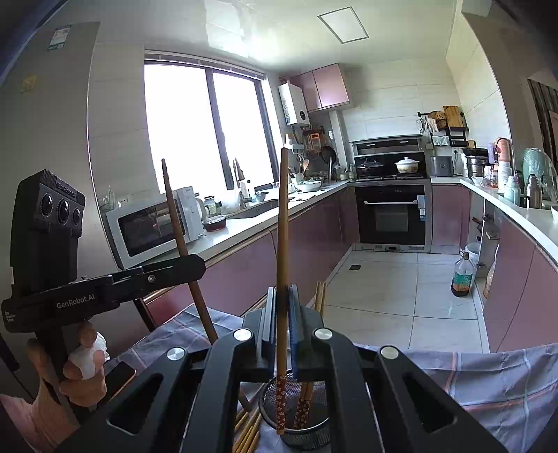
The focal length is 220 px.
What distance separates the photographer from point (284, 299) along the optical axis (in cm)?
11.7

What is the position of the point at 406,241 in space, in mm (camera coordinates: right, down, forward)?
(1359, -1, 2021)

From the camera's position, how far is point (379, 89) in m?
1.947

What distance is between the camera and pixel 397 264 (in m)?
1.893

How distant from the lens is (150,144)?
3.472 feet

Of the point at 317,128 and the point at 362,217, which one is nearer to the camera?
the point at 362,217

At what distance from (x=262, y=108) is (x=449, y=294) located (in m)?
2.599

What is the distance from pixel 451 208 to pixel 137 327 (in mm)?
2444

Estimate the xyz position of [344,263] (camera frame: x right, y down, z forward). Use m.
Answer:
(0.674, 0.233, 2.172)

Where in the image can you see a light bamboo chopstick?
[282, 226]

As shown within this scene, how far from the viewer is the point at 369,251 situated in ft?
7.505

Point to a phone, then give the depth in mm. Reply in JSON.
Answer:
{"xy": [120, 378], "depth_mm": 290}

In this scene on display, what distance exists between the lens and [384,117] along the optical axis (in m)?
2.076

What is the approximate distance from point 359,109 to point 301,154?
1014mm

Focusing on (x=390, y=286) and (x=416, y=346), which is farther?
(x=390, y=286)

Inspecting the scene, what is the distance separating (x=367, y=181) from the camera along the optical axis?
2.071m

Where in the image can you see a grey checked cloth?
(488, 377)

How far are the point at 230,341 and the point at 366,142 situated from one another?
9.021ft

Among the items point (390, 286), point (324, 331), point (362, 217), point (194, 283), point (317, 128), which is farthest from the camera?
point (317, 128)

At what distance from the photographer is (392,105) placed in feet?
6.395
